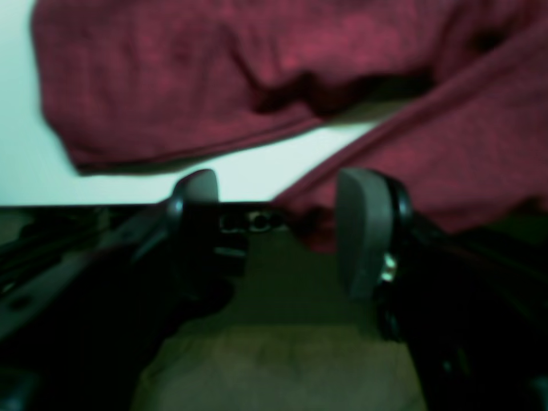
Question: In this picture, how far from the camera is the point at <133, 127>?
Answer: 5.4 inches

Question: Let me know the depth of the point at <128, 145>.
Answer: 5.4 inches

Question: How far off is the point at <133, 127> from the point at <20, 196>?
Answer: 2.6 inches

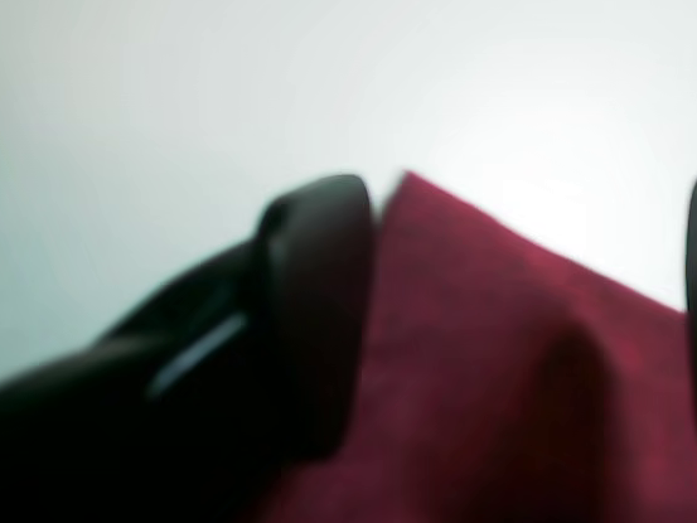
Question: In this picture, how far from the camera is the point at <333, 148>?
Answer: 6.2 inches

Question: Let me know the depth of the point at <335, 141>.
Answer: 6.2 inches

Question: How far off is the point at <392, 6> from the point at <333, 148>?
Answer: 1.7 inches

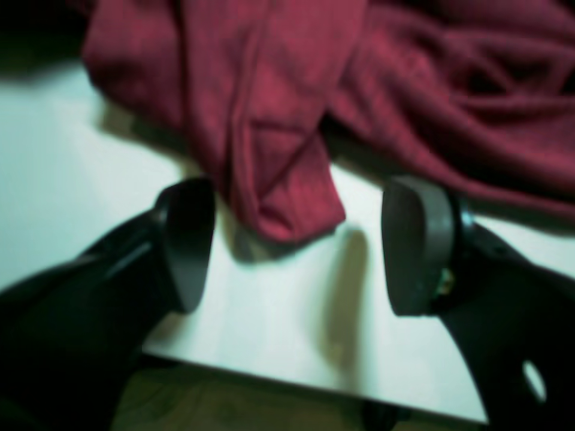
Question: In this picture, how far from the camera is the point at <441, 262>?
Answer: 3.0 inches

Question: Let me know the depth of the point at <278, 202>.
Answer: 5.1 inches

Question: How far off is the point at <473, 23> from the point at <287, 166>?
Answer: 3.8 inches

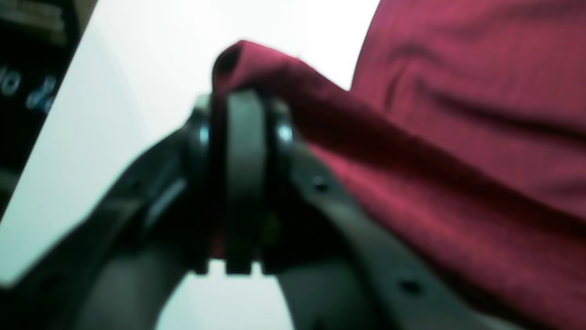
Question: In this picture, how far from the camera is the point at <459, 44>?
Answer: 11.6 inches

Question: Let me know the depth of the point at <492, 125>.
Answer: 11.0 inches

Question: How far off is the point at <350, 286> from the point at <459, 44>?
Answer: 10.3 inches

